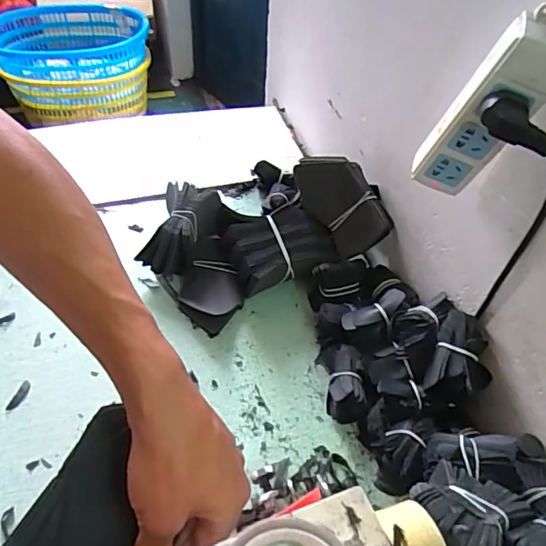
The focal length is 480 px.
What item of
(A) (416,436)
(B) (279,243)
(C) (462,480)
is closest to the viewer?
(C) (462,480)

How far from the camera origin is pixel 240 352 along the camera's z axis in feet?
1.999

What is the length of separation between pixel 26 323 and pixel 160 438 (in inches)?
15.96

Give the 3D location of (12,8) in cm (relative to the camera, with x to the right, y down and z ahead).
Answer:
(-98.8, -100.1, 179.7)

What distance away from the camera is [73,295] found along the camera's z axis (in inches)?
11.38

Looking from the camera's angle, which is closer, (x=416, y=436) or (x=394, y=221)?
(x=416, y=436)

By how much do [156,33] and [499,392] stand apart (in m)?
2.103

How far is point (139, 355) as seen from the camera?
0.281 metres

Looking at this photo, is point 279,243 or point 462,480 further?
point 279,243

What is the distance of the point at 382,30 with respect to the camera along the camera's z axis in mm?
660

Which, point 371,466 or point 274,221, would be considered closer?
point 371,466

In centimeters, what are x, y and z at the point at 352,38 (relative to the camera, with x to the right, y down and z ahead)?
(12.5, -36.7, 74.0)

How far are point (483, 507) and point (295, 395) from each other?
0.790ft

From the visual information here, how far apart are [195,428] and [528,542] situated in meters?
0.269

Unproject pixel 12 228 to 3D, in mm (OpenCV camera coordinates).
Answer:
(-154, -27, 287)

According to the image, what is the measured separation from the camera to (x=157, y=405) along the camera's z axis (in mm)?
276

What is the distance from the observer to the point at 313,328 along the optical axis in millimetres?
646

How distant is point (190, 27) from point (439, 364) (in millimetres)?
2328

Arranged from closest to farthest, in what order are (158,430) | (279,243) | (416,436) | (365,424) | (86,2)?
1. (158,430)
2. (416,436)
3. (365,424)
4. (279,243)
5. (86,2)

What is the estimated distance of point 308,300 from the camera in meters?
0.667

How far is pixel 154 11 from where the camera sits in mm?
1969

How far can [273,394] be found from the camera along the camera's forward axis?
0.580 meters

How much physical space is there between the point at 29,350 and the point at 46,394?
0.213 ft
